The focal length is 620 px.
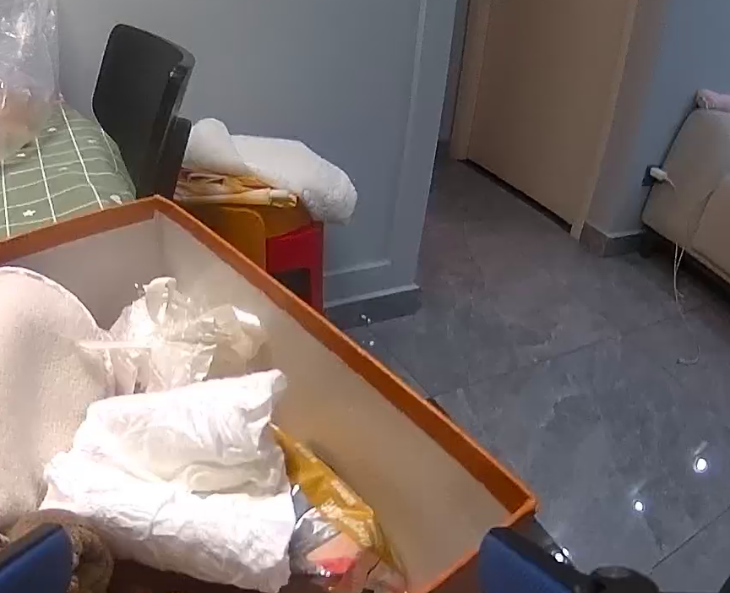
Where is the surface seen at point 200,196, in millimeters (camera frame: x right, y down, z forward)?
(-259, -165, 989)

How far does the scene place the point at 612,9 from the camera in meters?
2.054

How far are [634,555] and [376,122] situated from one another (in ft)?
3.746

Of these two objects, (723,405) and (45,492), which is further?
(723,405)

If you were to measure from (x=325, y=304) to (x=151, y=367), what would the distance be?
4.420 feet

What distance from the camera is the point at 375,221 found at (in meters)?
1.636

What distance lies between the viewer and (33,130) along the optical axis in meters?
0.716

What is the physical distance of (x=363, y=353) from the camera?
0.271 meters

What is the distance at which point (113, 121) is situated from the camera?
2.782 feet

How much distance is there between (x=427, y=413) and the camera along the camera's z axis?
247mm

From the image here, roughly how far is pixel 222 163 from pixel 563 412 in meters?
1.063

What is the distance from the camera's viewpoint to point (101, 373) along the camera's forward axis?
0.322 meters

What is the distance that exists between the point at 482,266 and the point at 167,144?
1.594 meters

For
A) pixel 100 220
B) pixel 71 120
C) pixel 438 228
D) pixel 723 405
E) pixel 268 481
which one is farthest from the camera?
pixel 438 228

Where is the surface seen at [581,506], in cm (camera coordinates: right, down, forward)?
(50.0, 45.3, 131.6)

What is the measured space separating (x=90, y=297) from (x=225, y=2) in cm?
95.5

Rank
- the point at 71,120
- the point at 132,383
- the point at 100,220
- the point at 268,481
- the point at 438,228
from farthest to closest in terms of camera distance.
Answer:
the point at 438,228 > the point at 71,120 > the point at 100,220 > the point at 132,383 > the point at 268,481

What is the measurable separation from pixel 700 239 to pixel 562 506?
1351mm

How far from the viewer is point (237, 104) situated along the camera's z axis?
1.267 meters

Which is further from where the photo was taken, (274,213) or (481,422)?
(481,422)

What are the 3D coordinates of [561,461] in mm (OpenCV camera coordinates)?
(476, 377, 1425)

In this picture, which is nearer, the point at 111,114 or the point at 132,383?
the point at 132,383

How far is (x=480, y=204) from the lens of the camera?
2.591 metres
